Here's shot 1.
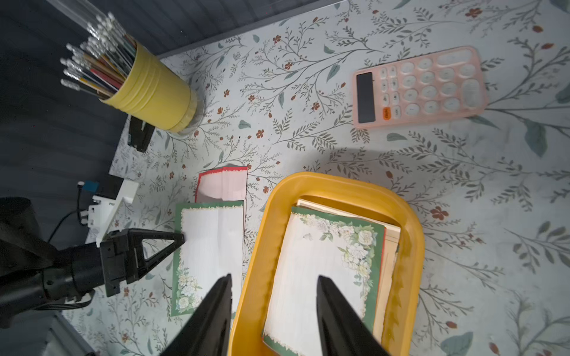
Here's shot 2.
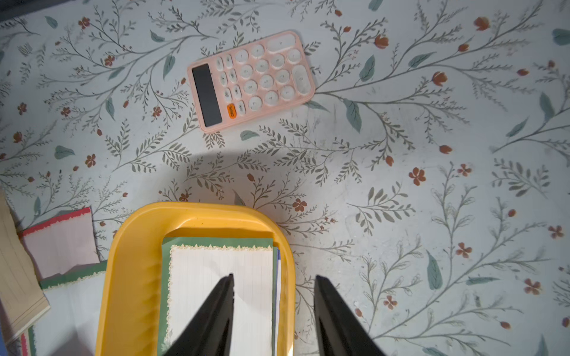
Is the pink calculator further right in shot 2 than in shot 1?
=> No.
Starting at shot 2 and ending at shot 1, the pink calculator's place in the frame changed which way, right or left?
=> Right.
